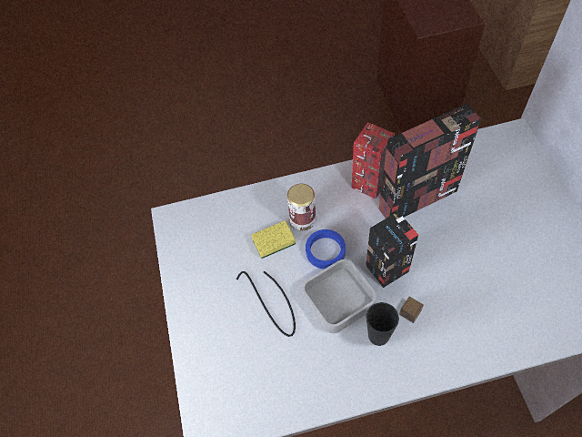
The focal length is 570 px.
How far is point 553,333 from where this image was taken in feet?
4.148

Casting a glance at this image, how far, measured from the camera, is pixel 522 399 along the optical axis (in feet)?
6.754

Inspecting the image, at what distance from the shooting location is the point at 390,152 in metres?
1.235

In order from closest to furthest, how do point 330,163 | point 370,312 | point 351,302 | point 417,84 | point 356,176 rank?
point 370,312 < point 351,302 < point 356,176 < point 417,84 < point 330,163

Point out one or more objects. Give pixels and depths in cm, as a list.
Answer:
- cup (381, 321): 127.6 cm
- tray (338, 296): 133.9 cm

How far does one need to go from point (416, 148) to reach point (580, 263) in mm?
514

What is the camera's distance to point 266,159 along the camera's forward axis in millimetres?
2691

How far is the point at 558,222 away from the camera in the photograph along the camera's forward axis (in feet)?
4.616

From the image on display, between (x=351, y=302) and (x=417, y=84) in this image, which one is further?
(x=417, y=84)

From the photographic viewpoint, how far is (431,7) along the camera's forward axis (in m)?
2.295

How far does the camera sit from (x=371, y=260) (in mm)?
1324

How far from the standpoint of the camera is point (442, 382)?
1.224 m

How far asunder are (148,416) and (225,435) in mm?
1032

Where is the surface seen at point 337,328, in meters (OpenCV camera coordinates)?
(0.105, 0.245, 1.272)

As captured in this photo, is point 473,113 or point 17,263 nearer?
point 473,113

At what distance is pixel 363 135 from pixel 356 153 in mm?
48

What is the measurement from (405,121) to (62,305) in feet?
5.597

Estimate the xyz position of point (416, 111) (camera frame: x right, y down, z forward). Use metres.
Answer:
(0.573, -0.486, 2.586)
